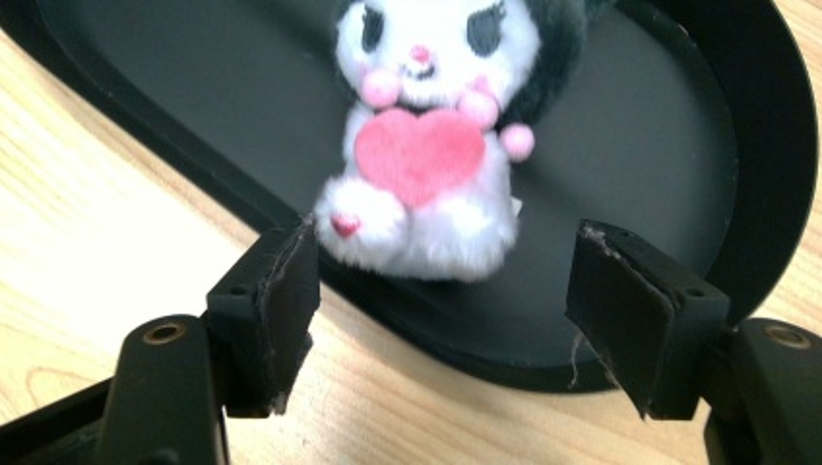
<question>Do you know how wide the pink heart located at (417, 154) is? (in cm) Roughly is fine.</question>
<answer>3 centimetres.</answer>
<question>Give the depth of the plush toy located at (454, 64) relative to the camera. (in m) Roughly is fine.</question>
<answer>0.11 metres.</answer>
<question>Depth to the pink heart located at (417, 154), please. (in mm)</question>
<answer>102 millimetres.</answer>
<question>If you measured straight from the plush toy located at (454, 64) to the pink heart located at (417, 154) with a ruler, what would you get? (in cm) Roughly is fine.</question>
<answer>3 centimetres.</answer>
